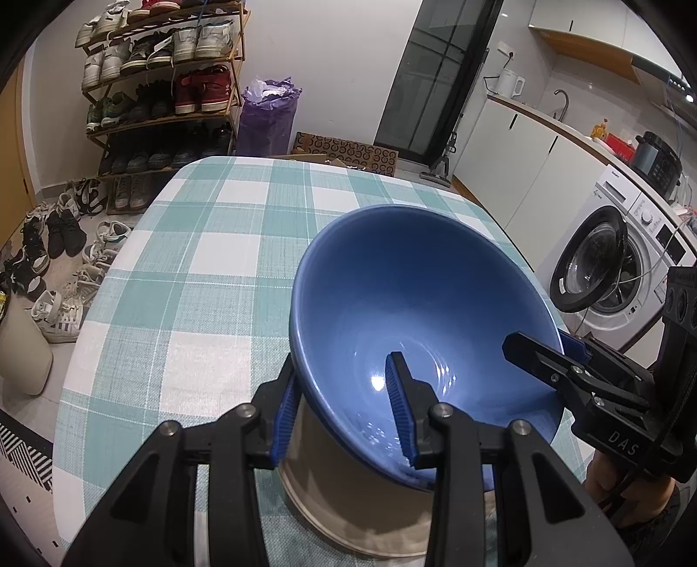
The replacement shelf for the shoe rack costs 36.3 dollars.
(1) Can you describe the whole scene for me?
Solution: A black gripper is holding a tilted bowl over a plate on a cloth-covered table in a home. Behind the table on the left is a rack full of shoes, with more shoes on the floor and a purple bag nearby. On the right is a kitchen area with white cabinets, a faucet and a front-loading washing machine.
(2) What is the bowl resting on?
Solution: It is on a pale plate on a table with a teal and white checked cloth.
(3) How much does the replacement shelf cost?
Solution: 36.3 dollars
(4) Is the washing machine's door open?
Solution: Yes, it's open.
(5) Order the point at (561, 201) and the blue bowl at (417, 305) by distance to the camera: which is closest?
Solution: blue bowl at (417, 305)
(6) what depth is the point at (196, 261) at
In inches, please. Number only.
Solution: 10.3
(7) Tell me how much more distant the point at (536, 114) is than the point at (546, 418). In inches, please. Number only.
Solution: 37.5
